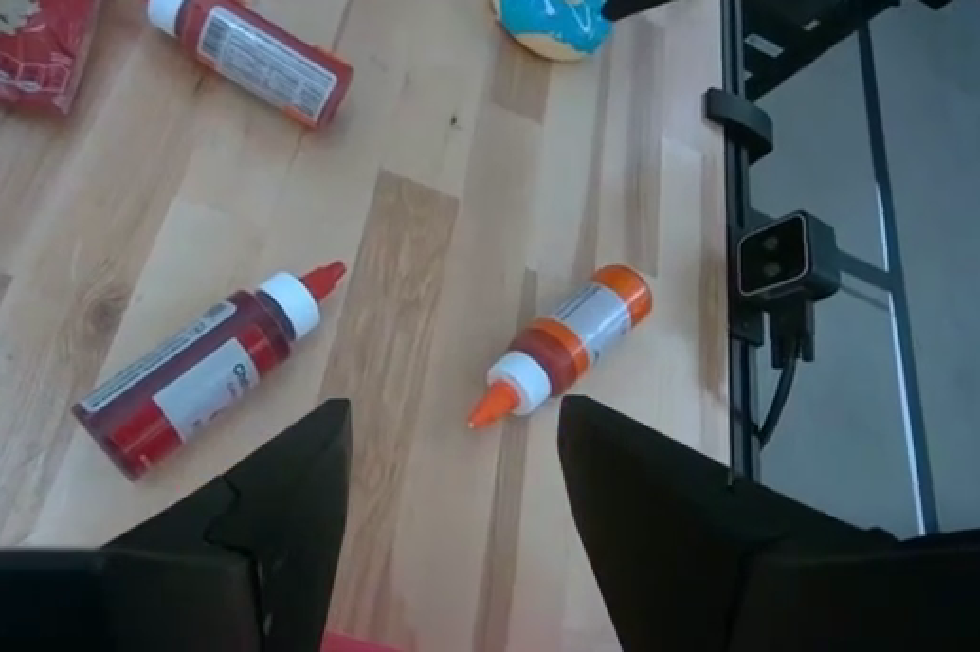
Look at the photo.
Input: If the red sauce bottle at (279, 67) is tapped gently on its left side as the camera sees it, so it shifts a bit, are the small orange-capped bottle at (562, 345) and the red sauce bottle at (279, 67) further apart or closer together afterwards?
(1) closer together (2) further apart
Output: 1
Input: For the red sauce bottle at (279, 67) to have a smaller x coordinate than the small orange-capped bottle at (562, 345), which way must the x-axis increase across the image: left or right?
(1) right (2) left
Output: 1
